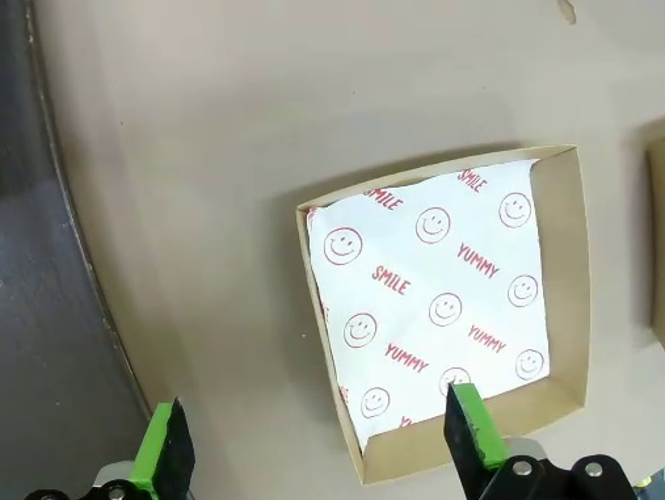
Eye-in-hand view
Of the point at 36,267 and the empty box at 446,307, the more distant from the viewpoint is the empty box at 446,307.
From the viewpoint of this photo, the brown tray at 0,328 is 7.9 inches away.
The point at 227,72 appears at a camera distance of 7.7 inches.
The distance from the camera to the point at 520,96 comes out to 8.5 inches.
